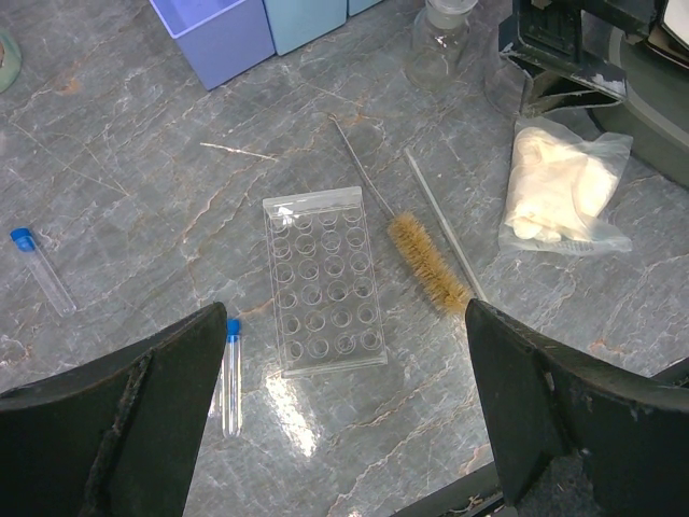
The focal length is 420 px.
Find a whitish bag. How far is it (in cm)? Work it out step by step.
Location: (565, 177)
Edges: (564, 253), (573, 132)
Apparent span = √((573 − 564)² + (253 − 132)²) = 121 px
Real span ≈ 9.8 cm
Distance from the camera = focal length × real span ÷ apparent span = 420 × 9.8 ÷ 121 = 34.0 cm
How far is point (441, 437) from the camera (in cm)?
31.6
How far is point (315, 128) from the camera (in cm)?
36.6
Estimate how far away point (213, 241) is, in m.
0.35
